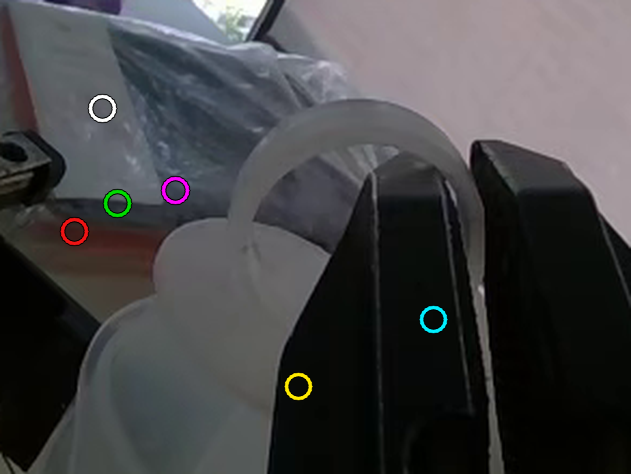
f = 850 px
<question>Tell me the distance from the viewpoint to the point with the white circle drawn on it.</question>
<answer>Its depth is about 41.4 centimeters.</answer>
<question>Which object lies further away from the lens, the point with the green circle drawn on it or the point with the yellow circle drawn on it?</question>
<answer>The point with the green circle drawn on it is deeper.</answer>
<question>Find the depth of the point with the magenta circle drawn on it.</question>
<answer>That's 40.9 centimeters.</answer>
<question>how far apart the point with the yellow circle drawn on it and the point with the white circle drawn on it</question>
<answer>Roughly 36.9 centimeters.</answer>
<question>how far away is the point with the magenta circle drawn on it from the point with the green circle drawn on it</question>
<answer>Straight line: 3.5 centimeters.</answer>
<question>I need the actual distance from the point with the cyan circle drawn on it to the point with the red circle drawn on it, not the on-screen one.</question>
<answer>Around 32.9 centimeters.</answer>
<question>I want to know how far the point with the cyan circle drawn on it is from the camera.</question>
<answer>Its depth is about 6.8 centimeters.</answer>
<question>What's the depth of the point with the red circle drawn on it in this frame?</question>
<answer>Roughly 37.7 centimeters from the viewpoint.</answer>
